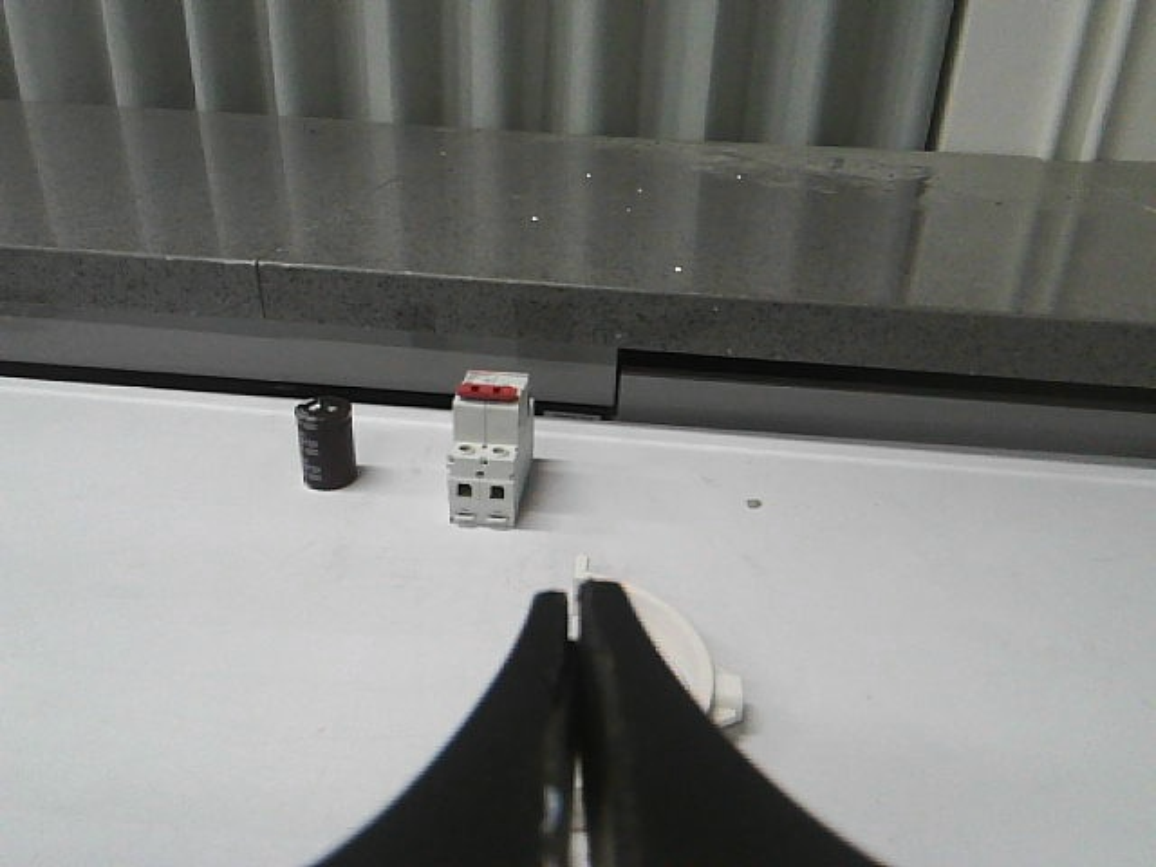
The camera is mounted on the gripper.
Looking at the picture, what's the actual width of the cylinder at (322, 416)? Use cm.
Something like 3 cm.
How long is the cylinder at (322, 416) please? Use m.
It's 0.05 m long.
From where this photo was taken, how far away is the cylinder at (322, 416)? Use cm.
About 49 cm.
